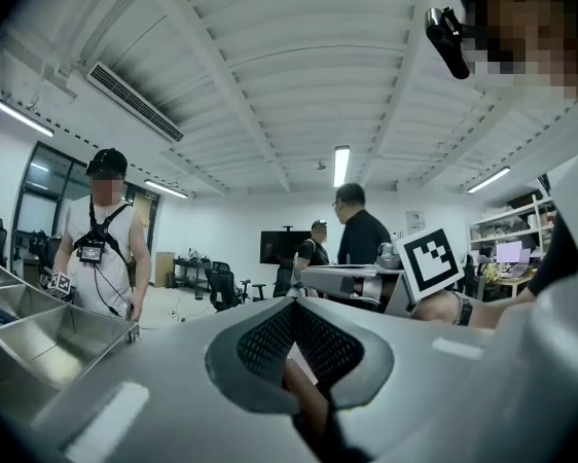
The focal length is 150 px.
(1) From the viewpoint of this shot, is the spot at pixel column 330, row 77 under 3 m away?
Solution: Yes.
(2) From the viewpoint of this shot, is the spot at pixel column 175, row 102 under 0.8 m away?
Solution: No.
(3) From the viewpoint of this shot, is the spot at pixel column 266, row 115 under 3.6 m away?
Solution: Yes.
